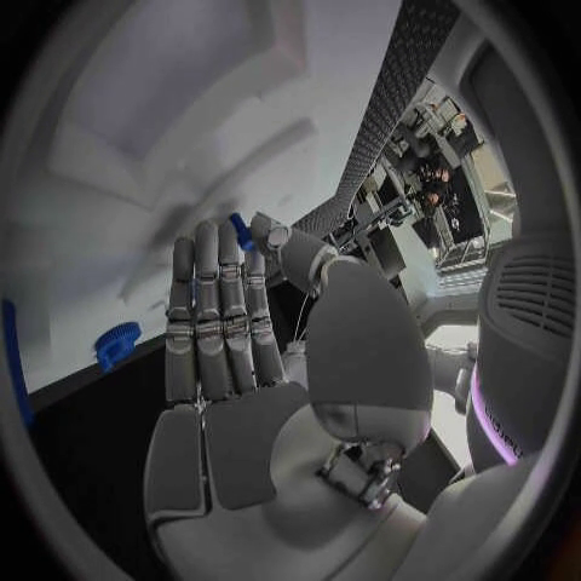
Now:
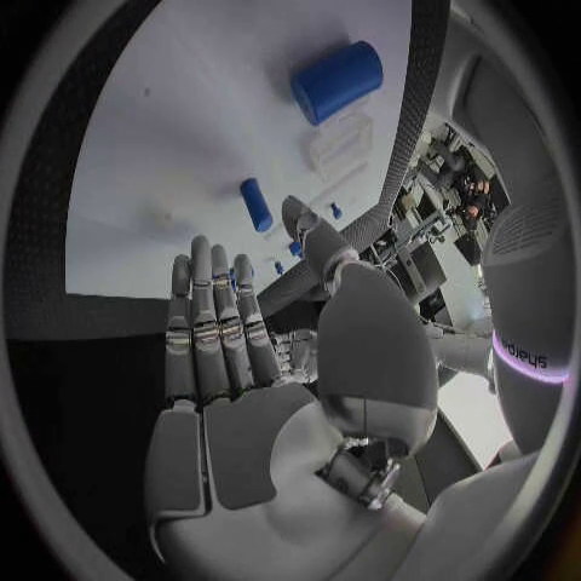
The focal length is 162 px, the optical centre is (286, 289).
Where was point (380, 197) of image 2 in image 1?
[339, 186]
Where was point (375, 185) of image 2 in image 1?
[332, 169]
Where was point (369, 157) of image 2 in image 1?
[318, 108]
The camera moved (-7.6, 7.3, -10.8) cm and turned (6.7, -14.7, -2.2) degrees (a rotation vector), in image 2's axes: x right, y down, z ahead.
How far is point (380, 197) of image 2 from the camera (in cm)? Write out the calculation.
Match in image 1: (339, 186)
Lens distortion: too large to triangulate
Depth by eye: about 31.5 cm
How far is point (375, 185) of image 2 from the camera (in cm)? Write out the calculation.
Match in image 1: (332, 169)
Lens distortion: too large to triangulate
Depth by eye: about 25.2 cm
